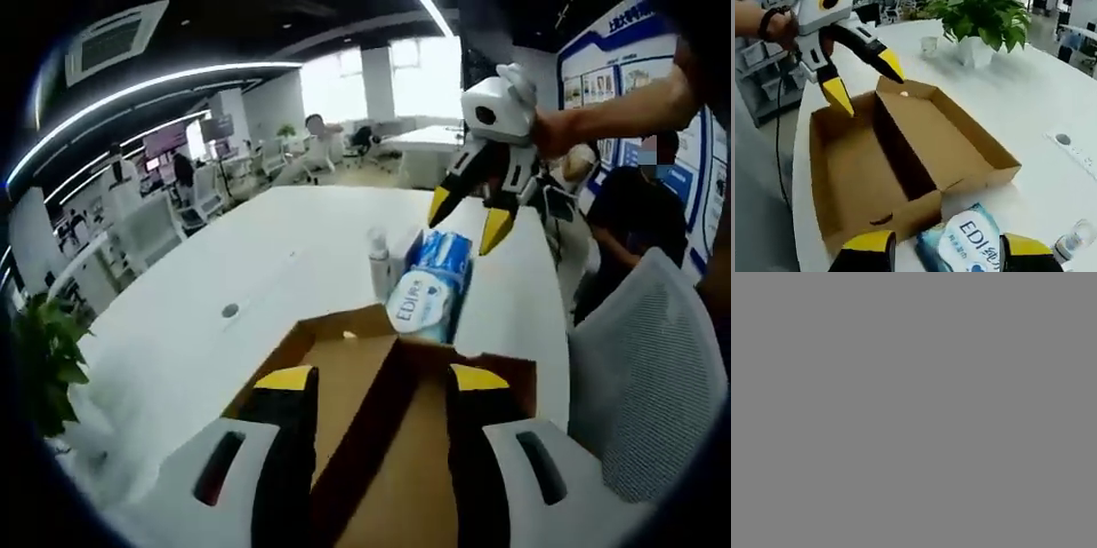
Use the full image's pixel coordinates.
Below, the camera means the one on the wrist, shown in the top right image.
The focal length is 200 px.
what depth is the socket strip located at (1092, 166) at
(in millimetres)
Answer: Roughly 320 millimetres
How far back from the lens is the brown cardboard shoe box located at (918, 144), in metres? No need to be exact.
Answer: Roughly 0.30 metres
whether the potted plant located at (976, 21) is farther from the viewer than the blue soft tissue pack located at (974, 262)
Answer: Yes
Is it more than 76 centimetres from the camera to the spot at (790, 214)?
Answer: No
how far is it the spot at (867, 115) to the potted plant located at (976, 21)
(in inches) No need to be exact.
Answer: Roughly 18 inches
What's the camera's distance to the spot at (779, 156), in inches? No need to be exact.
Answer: Roughly 17 inches
